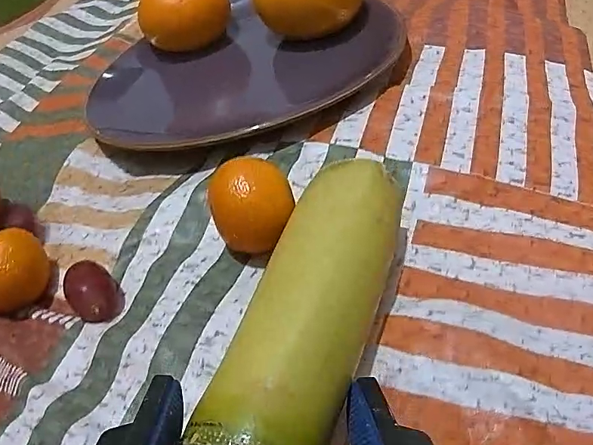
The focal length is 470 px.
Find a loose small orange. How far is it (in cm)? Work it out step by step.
Pixel: (249, 214)
Edges: (212, 219), (292, 190)
Size in the image = sqrt((292 - 212)**2 + (219 - 190)**2) = 85 px
Physical size ~ 2.8 cm
Distance from the camera = focal length * physical size / size in the image = 470 * 2.8 / 85 = 15.5 cm
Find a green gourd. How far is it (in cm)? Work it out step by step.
Pixel: (301, 328)
Edges: (246, 309), (359, 362)
Size in the image = sqrt((359 - 246)**2 + (362 - 309)**2) = 125 px
Physical size ~ 3.2 cm
Distance from the camera = focal length * physical size / size in the image = 470 * 3.2 / 125 = 12.0 cm
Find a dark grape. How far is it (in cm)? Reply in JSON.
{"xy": [90, 289], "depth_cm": 16.1}
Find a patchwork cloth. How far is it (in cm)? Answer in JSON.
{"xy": [538, 246], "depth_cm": 14.8}
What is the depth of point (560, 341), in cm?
12.6
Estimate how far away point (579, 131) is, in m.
0.169
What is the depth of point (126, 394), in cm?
14.5
